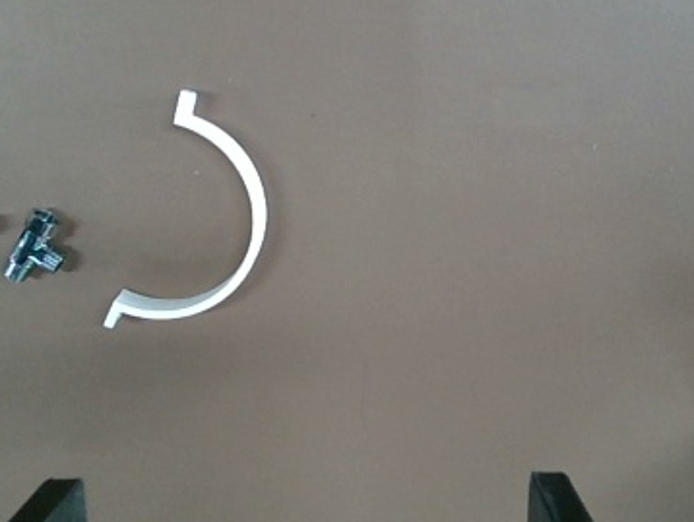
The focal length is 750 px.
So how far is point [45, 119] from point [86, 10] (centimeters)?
Approx. 8.9 centimetres

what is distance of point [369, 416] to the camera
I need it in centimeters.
Approx. 63.3 centimetres

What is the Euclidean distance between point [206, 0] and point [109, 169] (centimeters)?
Approx. 15.0 centimetres

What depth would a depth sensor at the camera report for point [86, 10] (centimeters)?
Approx. 55.3 centimetres

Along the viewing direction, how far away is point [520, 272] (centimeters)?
Approx. 59.9 centimetres

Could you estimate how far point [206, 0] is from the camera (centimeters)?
Approx. 54.9 centimetres

